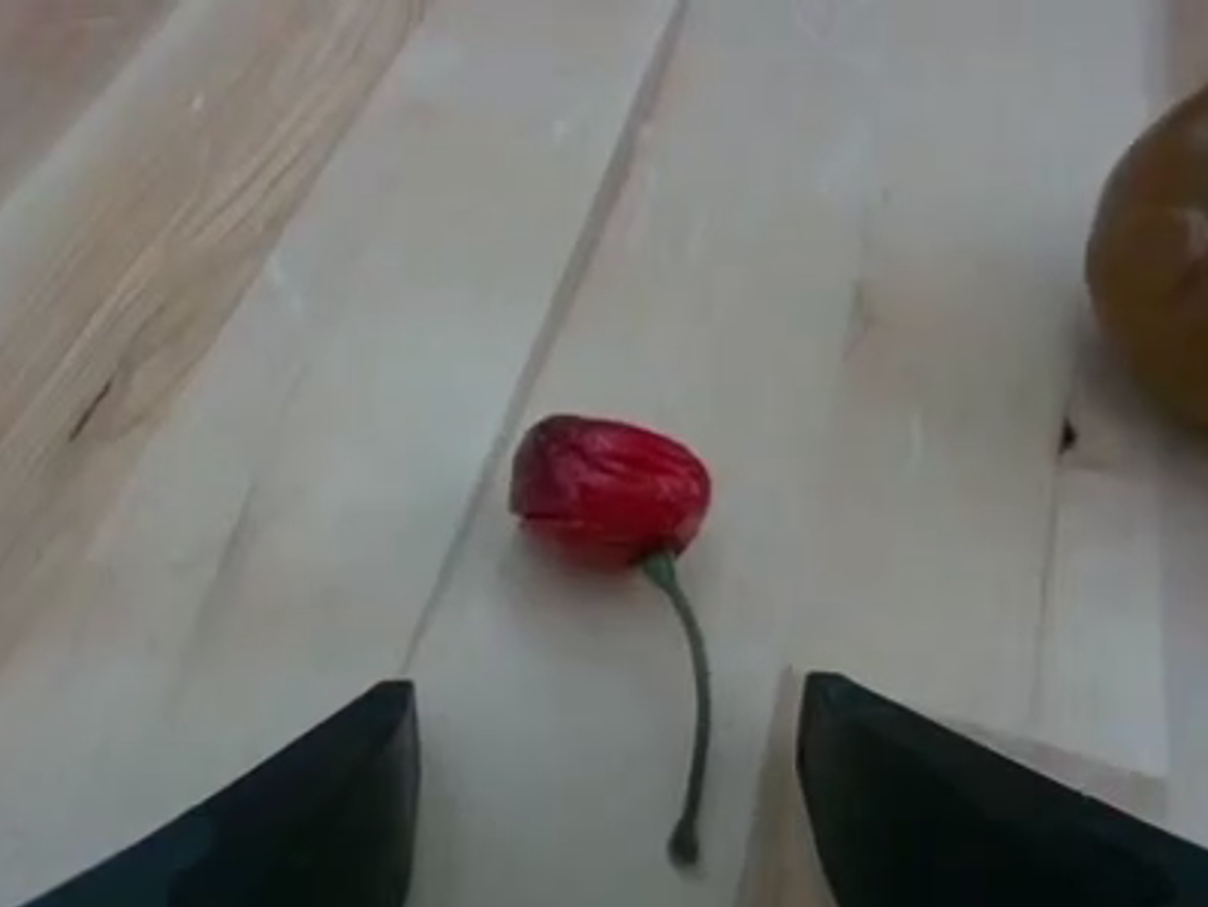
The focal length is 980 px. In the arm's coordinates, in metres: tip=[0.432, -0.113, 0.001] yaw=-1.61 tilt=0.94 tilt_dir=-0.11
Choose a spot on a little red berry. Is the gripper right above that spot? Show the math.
Little red berry: pixel (613, 486)
Going straight down, the gripper lands at: (596, 740)
Error right in the picture ≈ 0.000 m
Error up in the picture ≈ 0.023 m
Picture right, in the arm's axes = (cos(yaw), sin(yaw)) = (cos(-1.61), sin(-1.61)) = (-0.039, -0.999)
Picture up, in the arm's axes = (-sin(yaw), cos(yaw)) = (0.999, -0.039)
Move = error right × picture right + error up × picture up = 0.000 × (-0.039, -0.999) + 0.023 × (0.999, -0.039) = (0.023, -0.001) m
New position = tip + move = (0.432, -0.113) + (0.023, -0.001) = (0.455, -0.114) m
Length of the move = √(0.023² + (-0.001)²) = 0.023 m
Lined up (within 0.02 m)? 0.023 ≥ 0.02, so no
